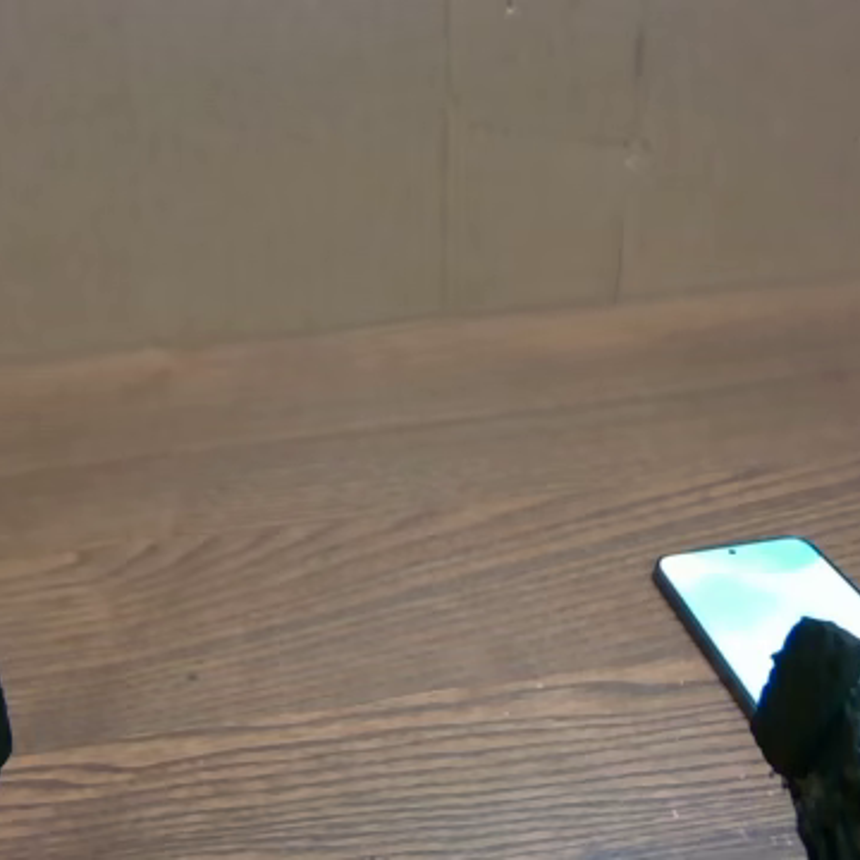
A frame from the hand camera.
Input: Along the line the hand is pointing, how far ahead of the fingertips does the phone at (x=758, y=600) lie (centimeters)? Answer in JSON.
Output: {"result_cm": 19.3}
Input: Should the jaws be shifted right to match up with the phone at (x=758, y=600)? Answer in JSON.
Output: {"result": true}
